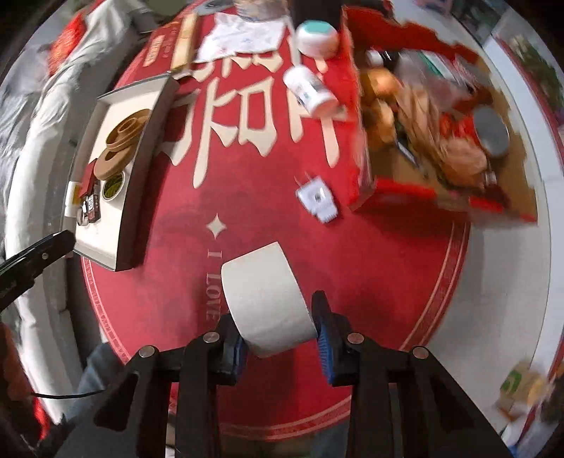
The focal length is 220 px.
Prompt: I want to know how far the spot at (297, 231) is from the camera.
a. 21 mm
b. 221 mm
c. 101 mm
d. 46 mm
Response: b. 221 mm

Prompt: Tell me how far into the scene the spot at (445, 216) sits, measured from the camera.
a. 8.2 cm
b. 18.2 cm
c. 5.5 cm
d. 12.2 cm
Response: b. 18.2 cm

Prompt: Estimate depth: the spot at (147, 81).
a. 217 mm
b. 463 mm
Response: a. 217 mm

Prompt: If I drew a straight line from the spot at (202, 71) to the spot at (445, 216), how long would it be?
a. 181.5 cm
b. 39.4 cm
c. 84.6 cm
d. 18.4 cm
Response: b. 39.4 cm

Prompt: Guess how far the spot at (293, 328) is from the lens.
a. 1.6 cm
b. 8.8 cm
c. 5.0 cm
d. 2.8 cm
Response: b. 8.8 cm

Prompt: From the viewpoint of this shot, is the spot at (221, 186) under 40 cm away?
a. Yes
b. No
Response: a. Yes

